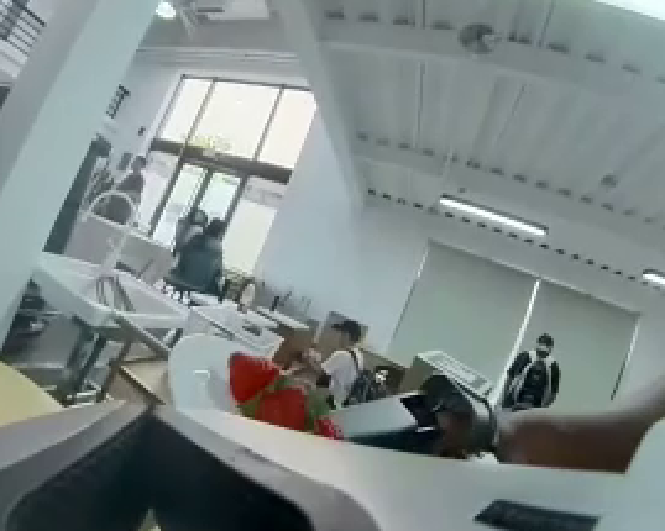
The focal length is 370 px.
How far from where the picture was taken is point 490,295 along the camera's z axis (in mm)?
5377

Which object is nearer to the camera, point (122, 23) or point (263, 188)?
point (122, 23)

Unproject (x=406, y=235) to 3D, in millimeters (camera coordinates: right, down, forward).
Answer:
(985, -380, 5335)

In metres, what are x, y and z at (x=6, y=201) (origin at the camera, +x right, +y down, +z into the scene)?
(-0.778, -0.144, 0.661)

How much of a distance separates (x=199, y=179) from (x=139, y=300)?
4285 millimetres

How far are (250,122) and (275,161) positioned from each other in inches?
30.37

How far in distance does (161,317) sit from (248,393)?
3.360ft

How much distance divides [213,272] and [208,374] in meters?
3.441

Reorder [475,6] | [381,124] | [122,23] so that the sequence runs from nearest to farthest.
[122,23]
[475,6]
[381,124]

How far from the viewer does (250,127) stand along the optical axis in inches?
210.15

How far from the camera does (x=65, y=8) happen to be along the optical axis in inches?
28.95

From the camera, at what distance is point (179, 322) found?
3.866ft

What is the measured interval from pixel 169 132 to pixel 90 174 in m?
4.676

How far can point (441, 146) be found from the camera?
3853 mm

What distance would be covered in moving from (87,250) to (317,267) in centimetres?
341.0

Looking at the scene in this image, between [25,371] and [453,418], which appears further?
[25,371]

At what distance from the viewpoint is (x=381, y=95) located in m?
3.211

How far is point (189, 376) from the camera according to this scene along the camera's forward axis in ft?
0.693

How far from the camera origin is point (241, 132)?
17.511 feet

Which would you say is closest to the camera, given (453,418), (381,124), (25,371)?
(453,418)

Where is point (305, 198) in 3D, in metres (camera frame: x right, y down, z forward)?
(-0.353, -0.931, 5.372)

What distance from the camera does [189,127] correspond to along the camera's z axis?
5286mm

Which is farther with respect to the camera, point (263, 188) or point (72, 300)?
point (263, 188)
